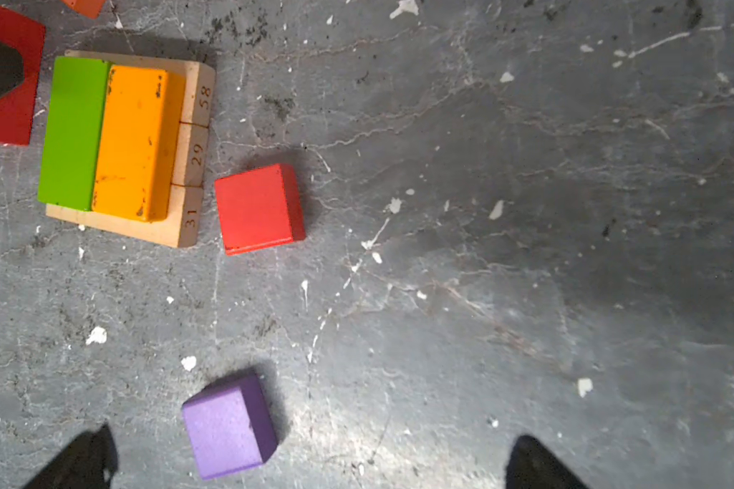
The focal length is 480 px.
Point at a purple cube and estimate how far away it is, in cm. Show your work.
Position in the image: (230, 424)
Endpoints: (188, 435), (271, 412)
Span in the image = sqrt((271 - 188)^2 + (435 - 412)^2) = 86 px
Physical span ≈ 3.4 cm
Distance = focal length * physical span / span in the image = 480 * 3.4 / 86 = 19.0 cm
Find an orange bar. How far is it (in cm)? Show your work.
Position in the image: (133, 141)
Endpoints: (100, 138), (176, 149)
Span in the image = sqrt((176 - 100)^2 + (149 - 138)^2) = 77 px
Physical span ≈ 3.2 cm
Distance = focal length * physical span / span in the image = 480 * 3.2 / 77 = 19.9 cm
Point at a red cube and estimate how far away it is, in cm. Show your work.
Position in the image: (257, 207)
Endpoints: (219, 216), (300, 200)
Span in the image = sqrt((300 - 219)^2 + (216 - 200)^2) = 83 px
Physical span ≈ 3.3 cm
Distance = focal length * physical span / span in the image = 480 * 3.3 / 83 = 19.1 cm
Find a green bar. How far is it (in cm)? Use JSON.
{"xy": [73, 129], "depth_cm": 20.4}
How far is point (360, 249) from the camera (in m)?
0.19
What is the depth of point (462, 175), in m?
0.18
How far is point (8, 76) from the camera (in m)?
0.23
